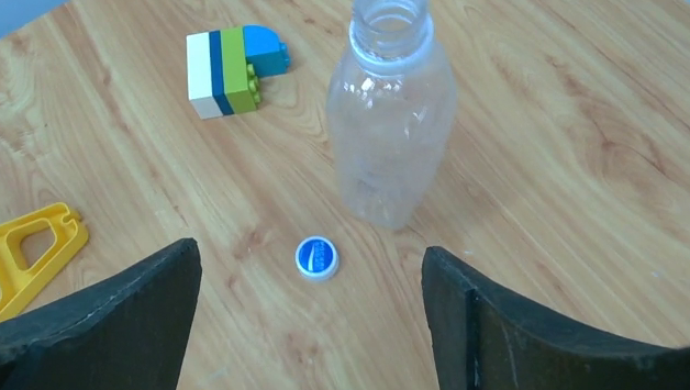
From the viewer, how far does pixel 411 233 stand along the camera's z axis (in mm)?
350

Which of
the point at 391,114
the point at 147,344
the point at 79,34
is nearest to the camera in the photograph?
the point at 147,344

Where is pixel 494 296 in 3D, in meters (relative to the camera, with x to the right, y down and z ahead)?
(0.031, 0.021, 0.099)

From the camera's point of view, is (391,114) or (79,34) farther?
(79,34)

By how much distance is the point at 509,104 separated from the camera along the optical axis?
384 mm

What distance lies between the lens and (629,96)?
0.381 metres

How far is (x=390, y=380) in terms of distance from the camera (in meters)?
0.314

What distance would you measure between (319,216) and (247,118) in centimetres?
10.8

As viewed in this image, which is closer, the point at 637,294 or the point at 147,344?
the point at 147,344

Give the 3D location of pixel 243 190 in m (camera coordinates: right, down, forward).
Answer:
(-0.080, -0.003, 0.369)

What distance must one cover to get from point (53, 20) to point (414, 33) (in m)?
0.428

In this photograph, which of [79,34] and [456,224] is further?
[79,34]

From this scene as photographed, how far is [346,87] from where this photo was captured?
201 mm

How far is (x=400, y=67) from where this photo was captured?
18.0 centimetres

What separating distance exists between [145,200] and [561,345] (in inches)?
14.08

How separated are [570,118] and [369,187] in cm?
19.8

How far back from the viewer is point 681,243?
337 mm

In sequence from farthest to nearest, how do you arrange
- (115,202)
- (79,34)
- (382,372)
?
(79,34) → (115,202) → (382,372)

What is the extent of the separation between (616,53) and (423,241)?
23.2cm

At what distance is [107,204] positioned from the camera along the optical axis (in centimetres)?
37.1

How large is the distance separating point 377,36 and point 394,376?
0.229 meters

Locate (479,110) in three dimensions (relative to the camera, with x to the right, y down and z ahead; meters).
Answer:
(0.108, -0.068, 0.384)

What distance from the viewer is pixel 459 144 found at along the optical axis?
0.373 meters
